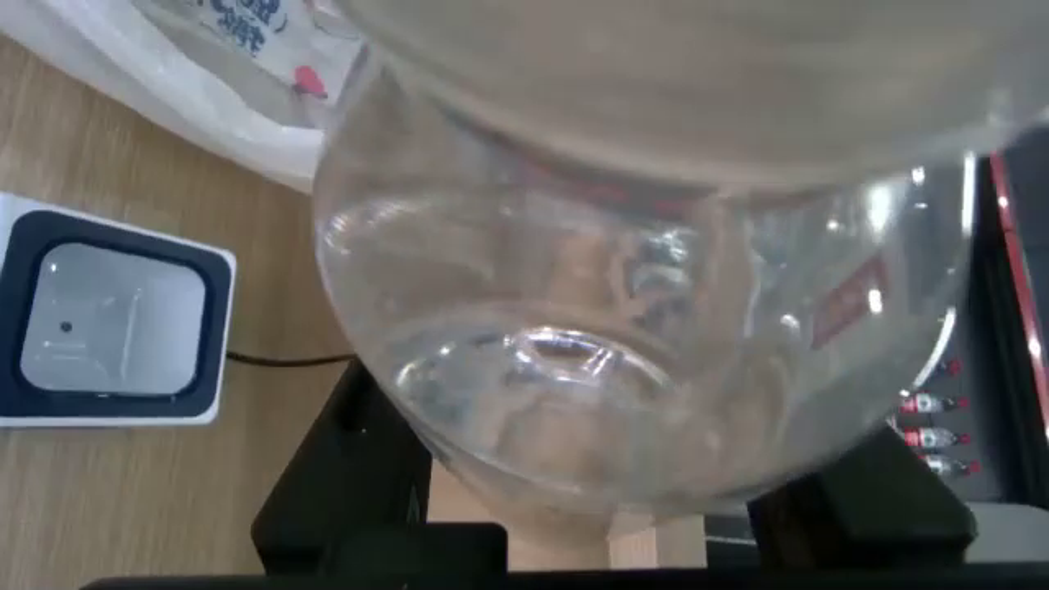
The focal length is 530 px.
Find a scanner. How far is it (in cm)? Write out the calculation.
Location: (115, 336)
Edges: (118, 223), (118, 425)
Size in pixels = 425 − 223 = 202 px
Real size ≈ 11.1 cm
Depth = focal length × real size / size in pixels = 530 × 11.1 / 202 = 29.1 cm
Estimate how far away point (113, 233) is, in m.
0.29
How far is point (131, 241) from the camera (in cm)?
29.8
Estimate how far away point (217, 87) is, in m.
0.31
